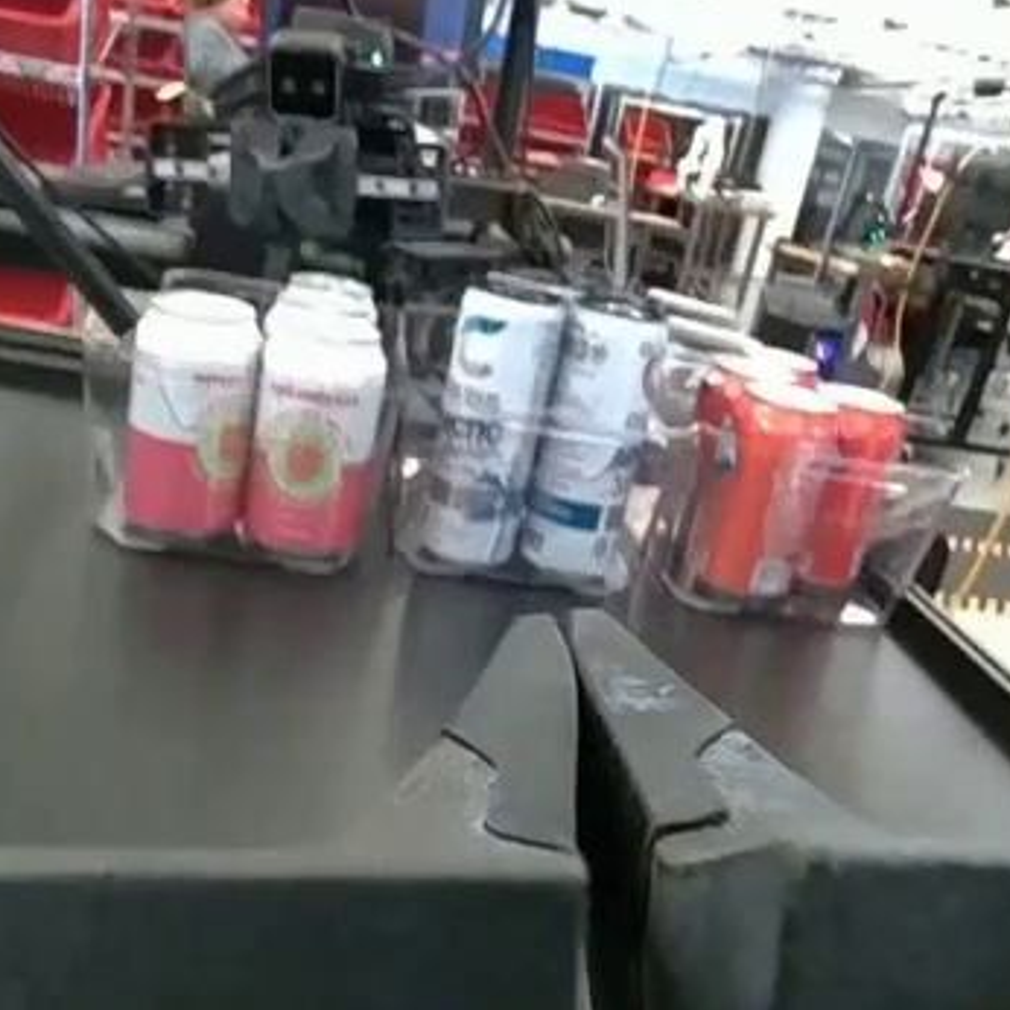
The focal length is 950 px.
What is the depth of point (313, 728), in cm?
39.7
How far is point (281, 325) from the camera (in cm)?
49.8
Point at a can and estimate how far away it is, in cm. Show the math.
Pixel: (272, 410)
Edges: (300, 554), (332, 311)
Apparent size = sqrt((332 - 300)^2 + (554 - 311)^2) = 245 px
Actual size ≈ 13.3 cm
Distance = focal length * actual size / apparent size = 950 * 13.3 / 245 = 51.6 cm
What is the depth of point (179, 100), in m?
0.548
